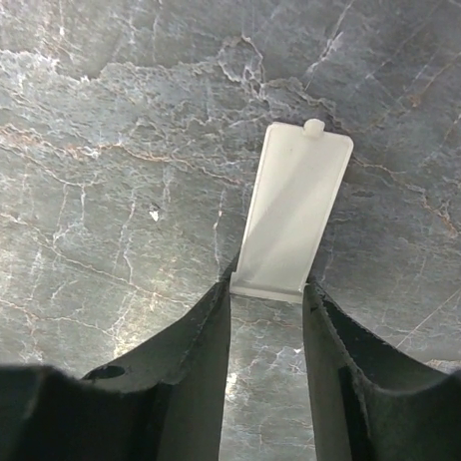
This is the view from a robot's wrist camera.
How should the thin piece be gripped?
Gently, by its side edges
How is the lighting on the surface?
Uneven, with glare at lower left
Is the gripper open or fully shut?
Partly open
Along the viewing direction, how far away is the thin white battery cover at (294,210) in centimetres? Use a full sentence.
The range from the camera to the thin white battery cover at (294,210) is 13.1cm.
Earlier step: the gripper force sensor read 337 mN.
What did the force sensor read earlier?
The force sensor read 337 mN.
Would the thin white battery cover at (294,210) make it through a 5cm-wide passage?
yes
